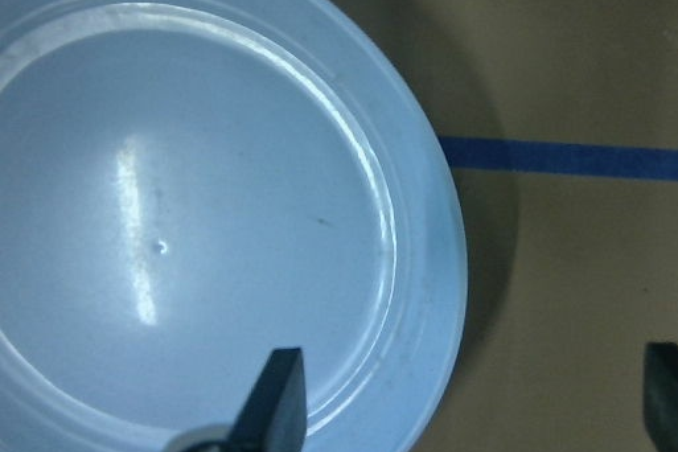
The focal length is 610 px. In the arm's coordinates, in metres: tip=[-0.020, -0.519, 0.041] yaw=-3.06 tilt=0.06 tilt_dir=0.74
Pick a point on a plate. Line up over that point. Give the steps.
Plate: at (227, 192)
Where the gripper would land: (469, 328)
Offset right in the picture ≈ -0.075 m
Offset up in the picture ≈ 0.038 m
Picture right, in the arm's axes = (cos(yaw), sin(yaw)) = (cos(-3.06), sin(-3.06)) = (-0.997, -0.082)
Picture up, in the arm's axes = (-sin(yaw), cos(yaw)) = (0.082, -0.997)
Move = offset right * picture right + offset up * picture up = -0.075 * (-0.997, -0.082) + 0.038 * (0.082, -0.997) = (0.078, -0.032) m
New position = tip + move = (-0.020, -0.519) + (0.078, -0.032) = (0.058, -0.551) m
Length of the move = sqrt(0.078^2 + (-0.032)^2) = 0.084 m
Lined up before the move (within 0.02 m)? 0.084 >= 0.02, so no
